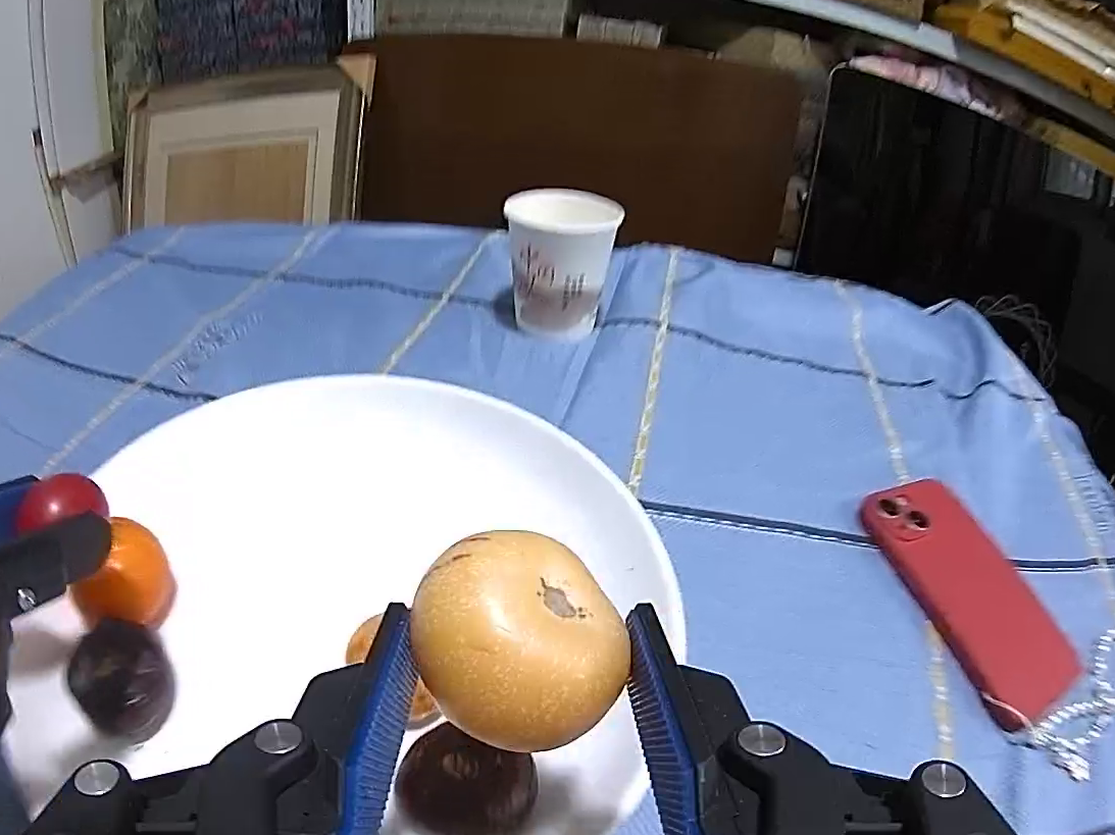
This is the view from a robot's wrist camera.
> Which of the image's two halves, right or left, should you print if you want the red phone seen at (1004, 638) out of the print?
left
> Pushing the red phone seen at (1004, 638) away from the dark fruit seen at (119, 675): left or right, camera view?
right
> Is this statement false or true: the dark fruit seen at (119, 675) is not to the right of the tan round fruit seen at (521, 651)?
true
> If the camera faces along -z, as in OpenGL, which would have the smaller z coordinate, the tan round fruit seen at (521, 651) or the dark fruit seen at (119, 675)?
the dark fruit
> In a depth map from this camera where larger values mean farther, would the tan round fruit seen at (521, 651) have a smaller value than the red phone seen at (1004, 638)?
yes
